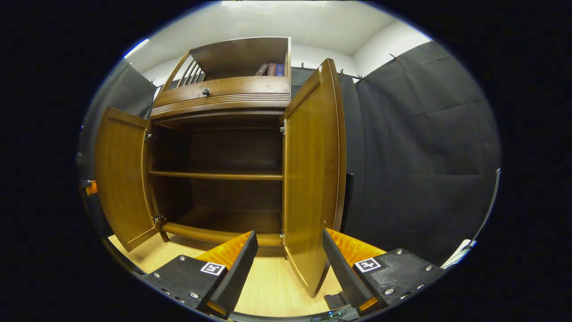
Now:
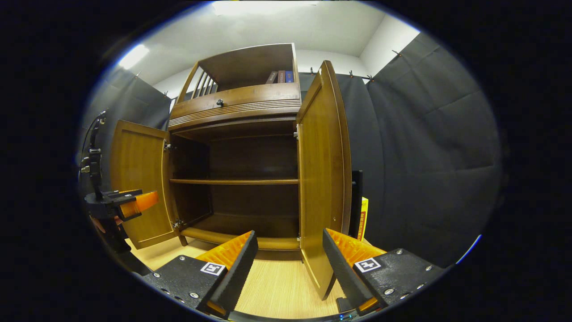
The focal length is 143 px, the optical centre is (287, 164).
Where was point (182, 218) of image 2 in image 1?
[162, 213]
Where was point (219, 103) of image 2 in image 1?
[205, 93]
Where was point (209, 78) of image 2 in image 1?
[197, 66]
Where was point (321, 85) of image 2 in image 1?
[319, 83]
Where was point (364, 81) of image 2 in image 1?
[354, 80]
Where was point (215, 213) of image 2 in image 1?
[195, 207]
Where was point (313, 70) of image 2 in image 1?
[304, 66]
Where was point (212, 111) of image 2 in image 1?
[197, 101]
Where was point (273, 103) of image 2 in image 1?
[261, 95]
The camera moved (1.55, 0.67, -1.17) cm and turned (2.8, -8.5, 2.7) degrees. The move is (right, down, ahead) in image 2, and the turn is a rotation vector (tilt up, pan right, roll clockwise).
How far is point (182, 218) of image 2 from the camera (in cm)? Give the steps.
Same point in image 1: (162, 213)
Lens distortion: too large to triangulate
Estimated depth ≈ 50.5 cm
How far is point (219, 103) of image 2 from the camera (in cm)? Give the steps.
Same point in image 1: (205, 93)
Lens distortion: too large to triangulate
Estimated depth ≈ 44.0 cm
